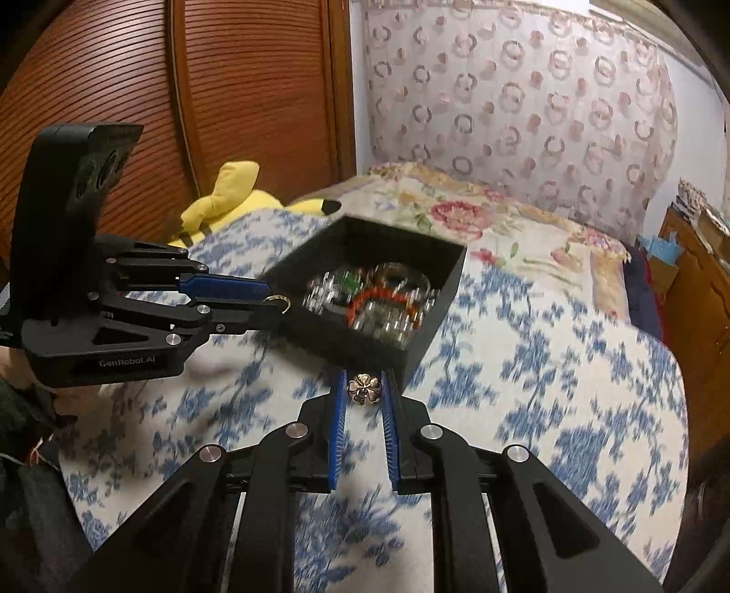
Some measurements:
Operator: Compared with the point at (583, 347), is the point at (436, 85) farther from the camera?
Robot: yes
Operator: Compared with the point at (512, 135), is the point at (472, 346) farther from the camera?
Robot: no
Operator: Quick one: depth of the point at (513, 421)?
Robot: 0.17 meters
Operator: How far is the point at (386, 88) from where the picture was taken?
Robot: 1.64 meters
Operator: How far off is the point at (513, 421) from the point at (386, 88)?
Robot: 2.28 meters
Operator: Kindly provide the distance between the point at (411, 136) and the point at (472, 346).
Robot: 2.10 meters
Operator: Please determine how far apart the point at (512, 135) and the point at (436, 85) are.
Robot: 0.63 meters
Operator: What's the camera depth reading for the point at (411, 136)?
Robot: 1.83 meters
